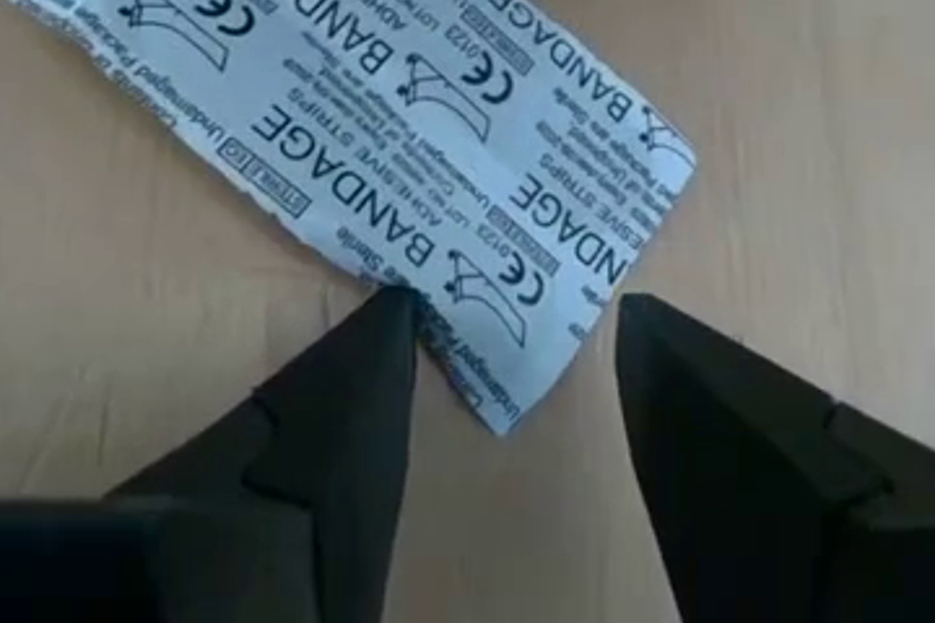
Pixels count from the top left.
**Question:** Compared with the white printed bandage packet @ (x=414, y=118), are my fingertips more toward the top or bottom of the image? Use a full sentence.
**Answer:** The fingertips are nearer the bottom of the image than the white printed bandage packet @ (x=414, y=118).

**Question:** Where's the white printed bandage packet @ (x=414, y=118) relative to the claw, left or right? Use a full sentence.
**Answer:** In this image, the white printed bandage packet @ (x=414, y=118) sits on the gripper's left.

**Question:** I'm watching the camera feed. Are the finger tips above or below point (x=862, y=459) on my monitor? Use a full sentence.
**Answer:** The finger tips appear above point (x=862, y=459) in the photo.

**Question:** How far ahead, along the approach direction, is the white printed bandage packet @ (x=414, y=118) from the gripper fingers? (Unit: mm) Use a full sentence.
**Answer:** In the pointing direction, the distance still to close between the jaws and the white printed bandage packet @ (x=414, y=118) is 17 millimetres.

